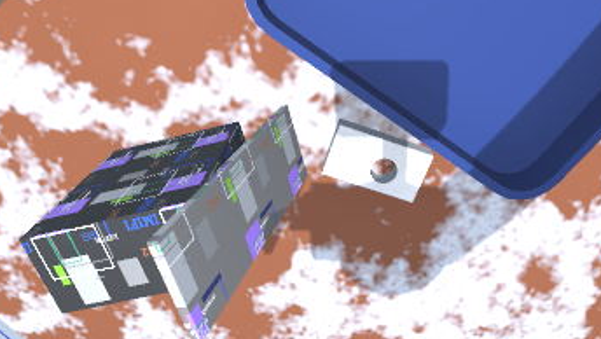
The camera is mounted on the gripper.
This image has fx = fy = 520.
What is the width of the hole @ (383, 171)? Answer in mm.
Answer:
19
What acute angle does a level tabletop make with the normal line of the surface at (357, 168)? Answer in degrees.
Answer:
90
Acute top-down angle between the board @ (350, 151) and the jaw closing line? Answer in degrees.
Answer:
18
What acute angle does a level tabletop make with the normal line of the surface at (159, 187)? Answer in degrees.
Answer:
0
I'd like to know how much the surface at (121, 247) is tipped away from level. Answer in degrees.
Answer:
0
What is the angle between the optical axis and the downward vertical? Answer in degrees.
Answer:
22
